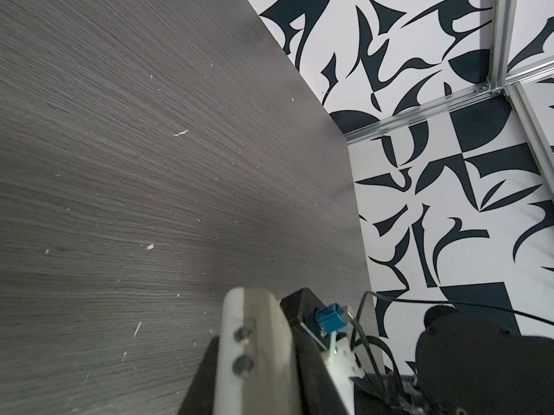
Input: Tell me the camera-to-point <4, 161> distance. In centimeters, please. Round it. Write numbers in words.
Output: Sixteen centimetres
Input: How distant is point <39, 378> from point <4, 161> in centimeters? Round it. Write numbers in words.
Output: Twelve centimetres
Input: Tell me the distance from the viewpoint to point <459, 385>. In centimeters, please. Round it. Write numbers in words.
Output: Fifteen centimetres
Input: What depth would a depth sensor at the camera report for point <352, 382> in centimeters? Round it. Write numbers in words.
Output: Twenty-three centimetres
